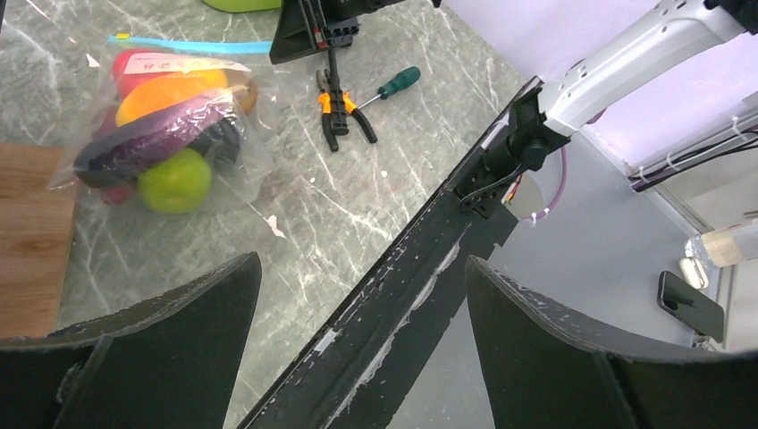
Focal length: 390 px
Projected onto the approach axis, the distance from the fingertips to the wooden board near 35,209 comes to 6 inches.
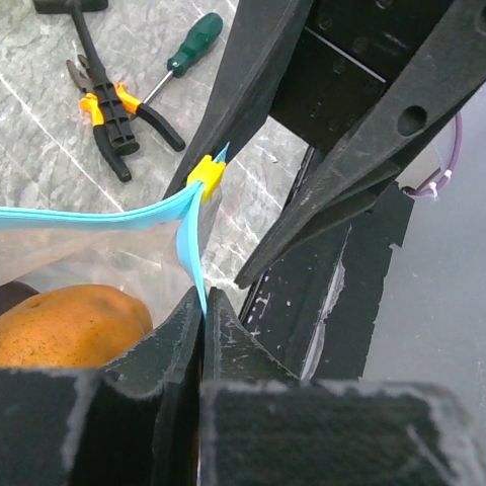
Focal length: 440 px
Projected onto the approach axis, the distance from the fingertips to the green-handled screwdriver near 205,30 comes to 15 inches.
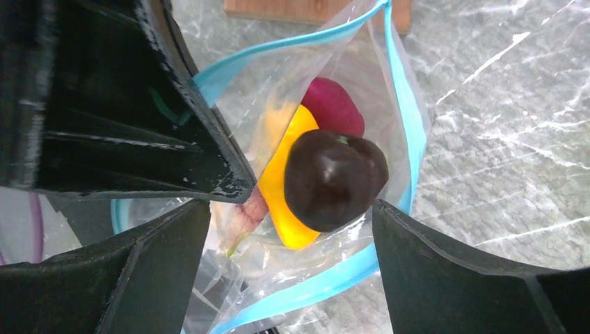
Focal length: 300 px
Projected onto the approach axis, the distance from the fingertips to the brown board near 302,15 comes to 11 inches.
